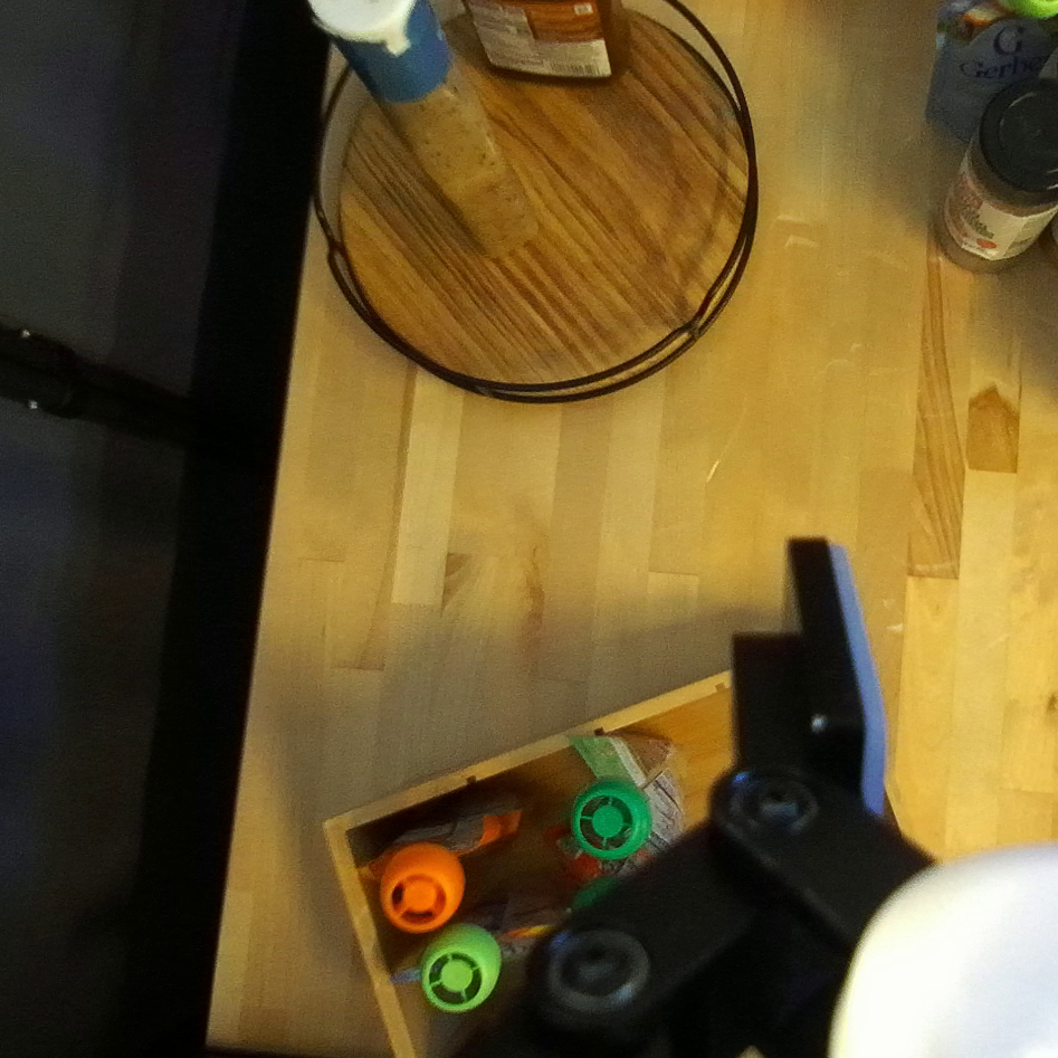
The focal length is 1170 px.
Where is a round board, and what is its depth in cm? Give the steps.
Location: (549, 323)
Edge pixels: (536, 83), (548, 398)
Apparent size = √((548 − 536)² + (398 − 83)²) = 315 px
Actual size ≈ 17.8 cm
Depth = focal length × actual size / apparent size = 1170 × 17.8 / 315 = 66.1 cm
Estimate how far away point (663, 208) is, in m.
0.64
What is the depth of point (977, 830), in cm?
62.3
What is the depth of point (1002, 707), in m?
0.63
